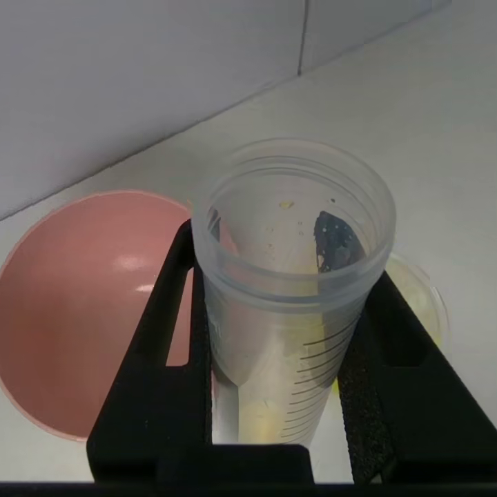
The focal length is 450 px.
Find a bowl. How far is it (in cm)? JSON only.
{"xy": [76, 278], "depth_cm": 31.5}
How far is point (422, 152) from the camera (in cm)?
36.4
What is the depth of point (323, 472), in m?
0.291
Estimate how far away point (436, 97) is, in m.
0.381
